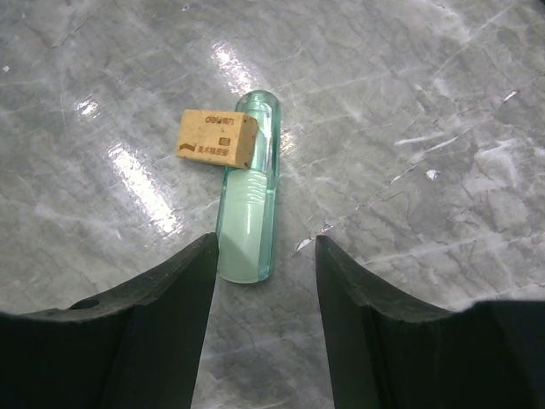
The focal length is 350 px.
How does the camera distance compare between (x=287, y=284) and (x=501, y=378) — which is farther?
(x=287, y=284)

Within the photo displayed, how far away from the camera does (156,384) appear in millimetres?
79

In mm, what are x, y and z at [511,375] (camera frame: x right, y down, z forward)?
(21, 15, 30)

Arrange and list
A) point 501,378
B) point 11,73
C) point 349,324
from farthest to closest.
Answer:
point 11,73 > point 349,324 > point 501,378

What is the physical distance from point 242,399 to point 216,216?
88 millimetres

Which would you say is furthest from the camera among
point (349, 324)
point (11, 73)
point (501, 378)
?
point (11, 73)

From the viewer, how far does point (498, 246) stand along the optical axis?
0.167m

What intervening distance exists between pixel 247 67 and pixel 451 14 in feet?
0.342

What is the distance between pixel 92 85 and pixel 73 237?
72 millimetres

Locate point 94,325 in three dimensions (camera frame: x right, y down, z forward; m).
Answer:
(-0.027, 0.019, 0.053)

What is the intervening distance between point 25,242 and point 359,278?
0.511ft

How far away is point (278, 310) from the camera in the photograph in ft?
0.541

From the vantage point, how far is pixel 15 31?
0.533 feet

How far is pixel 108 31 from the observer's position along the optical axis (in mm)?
163

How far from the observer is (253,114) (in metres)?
0.158

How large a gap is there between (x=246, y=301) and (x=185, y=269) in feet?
0.224

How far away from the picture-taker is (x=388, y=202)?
16.6 cm

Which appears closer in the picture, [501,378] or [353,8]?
[501,378]

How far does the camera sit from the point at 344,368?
83 millimetres

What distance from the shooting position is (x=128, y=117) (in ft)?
0.537

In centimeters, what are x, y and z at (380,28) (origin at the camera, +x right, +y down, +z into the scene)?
(5.3, -8.6, 16.6)

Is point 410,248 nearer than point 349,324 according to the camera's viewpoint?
No

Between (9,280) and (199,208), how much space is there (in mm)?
95
